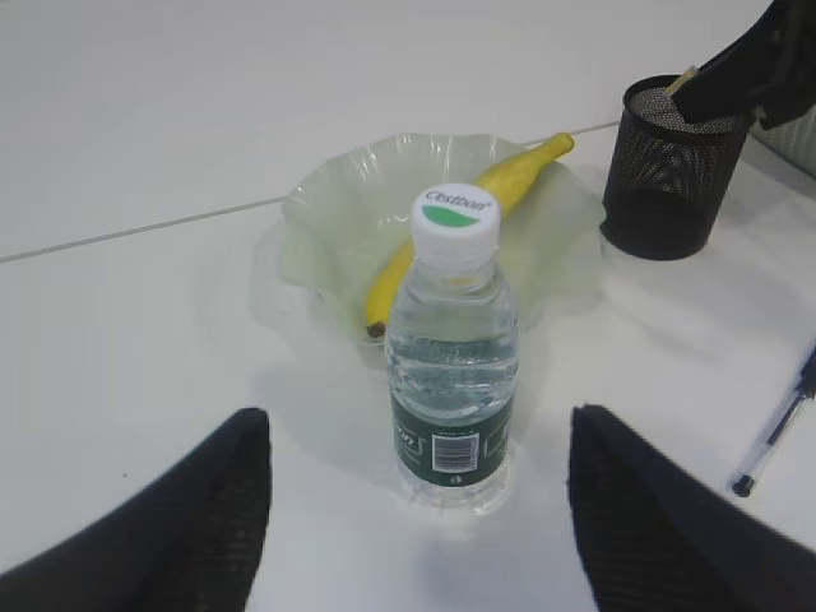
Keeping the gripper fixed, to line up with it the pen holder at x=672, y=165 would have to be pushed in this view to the left.
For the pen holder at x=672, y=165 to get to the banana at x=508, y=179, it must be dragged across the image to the left.
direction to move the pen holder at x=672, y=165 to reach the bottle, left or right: left
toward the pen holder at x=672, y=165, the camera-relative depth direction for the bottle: farther
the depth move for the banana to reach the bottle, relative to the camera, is closer
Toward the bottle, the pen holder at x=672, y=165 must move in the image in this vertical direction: down.
